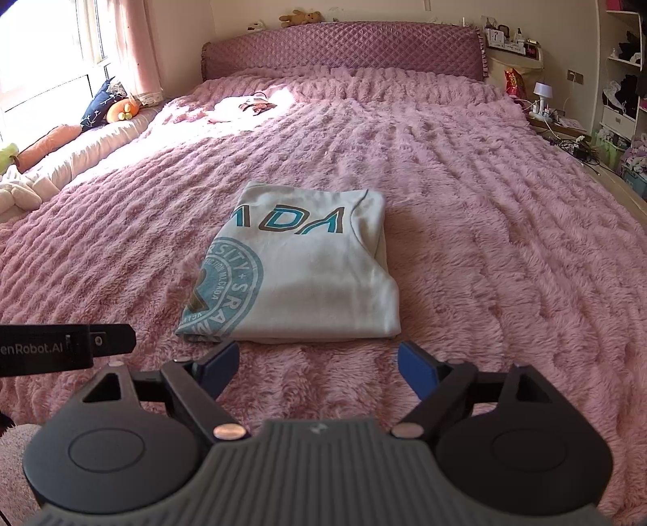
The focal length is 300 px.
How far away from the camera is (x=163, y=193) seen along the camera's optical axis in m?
0.616

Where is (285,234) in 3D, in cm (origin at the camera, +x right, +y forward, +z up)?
(-4.6, 41.3, 5.3)

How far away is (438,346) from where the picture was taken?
10.90 inches

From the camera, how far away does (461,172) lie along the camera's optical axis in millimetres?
577

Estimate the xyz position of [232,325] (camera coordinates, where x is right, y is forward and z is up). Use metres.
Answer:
(-0.090, 0.302, -0.055)

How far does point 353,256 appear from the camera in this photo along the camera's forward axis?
1.119 ft

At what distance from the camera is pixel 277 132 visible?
959 millimetres

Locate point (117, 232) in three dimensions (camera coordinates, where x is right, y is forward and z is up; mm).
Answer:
(-415, 520, 82)

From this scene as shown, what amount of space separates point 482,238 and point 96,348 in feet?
1.505

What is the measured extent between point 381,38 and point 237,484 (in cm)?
217.9

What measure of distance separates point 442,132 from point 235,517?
1053 mm

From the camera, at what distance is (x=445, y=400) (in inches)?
2.68

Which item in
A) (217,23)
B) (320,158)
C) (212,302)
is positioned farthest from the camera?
(217,23)

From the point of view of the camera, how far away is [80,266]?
0.447 metres

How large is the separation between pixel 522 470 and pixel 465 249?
383mm

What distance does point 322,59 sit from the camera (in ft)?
5.455

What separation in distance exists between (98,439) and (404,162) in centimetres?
70.0

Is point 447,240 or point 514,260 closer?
point 514,260

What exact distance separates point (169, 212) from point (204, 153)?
0.390m

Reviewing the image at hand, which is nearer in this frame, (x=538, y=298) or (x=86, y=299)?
(x=538, y=298)

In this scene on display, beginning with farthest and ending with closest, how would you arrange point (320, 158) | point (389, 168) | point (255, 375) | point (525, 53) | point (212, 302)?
point (525, 53), point (320, 158), point (389, 168), point (212, 302), point (255, 375)

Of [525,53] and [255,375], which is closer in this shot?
[255,375]

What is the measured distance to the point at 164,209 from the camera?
0.565m
